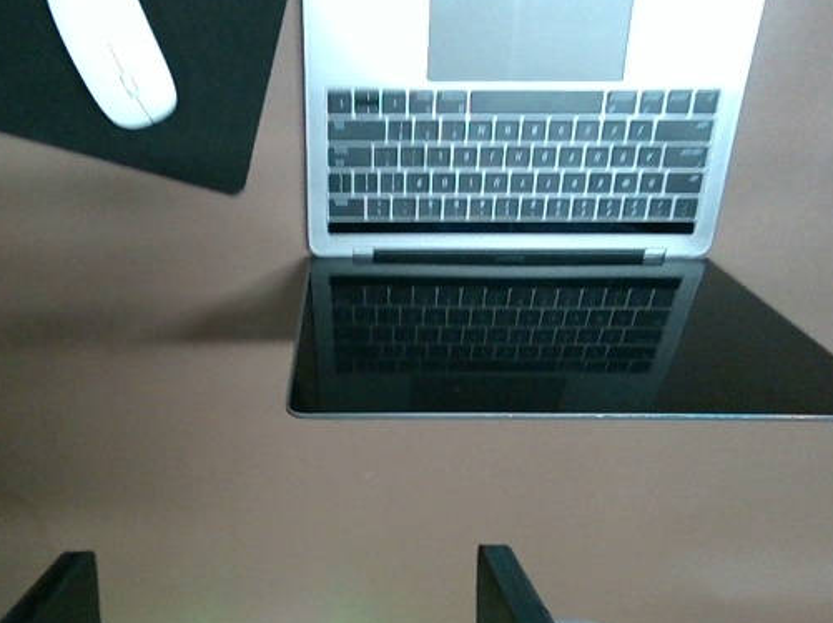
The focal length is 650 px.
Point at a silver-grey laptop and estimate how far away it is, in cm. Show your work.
Pixel: (519, 95)
Edge pixels: (306, 98), (740, 98)
Size in the image = 740 - 306 = 434 px
Physical size ~ 29.8 cm
Depth = focal length * physical size / size in the image = 650 * 29.8 / 434 = 44.6 cm
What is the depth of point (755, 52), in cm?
43.3
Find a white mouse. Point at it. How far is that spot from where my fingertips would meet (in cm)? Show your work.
Where the fingertips would meet: at (290, 562), depth ~ 16.4 cm
White mouse: at (110, 39), depth ~ 41.9 cm
Ahead = object depth - fingertip depth = 41.9 - 16.4 = 25.5 cm
Right of the fingertips ~ -13.4 cm
Down from the fingertips ~ -24.6 cm
Straight-line distance = sqrt(ahead**2 + right**2 + down**2) = sqrt(25.5**2 + (-13.4)**2 + (-24.6)**2) = 37.9 cm
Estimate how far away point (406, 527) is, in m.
0.58
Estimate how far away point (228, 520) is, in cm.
58.0
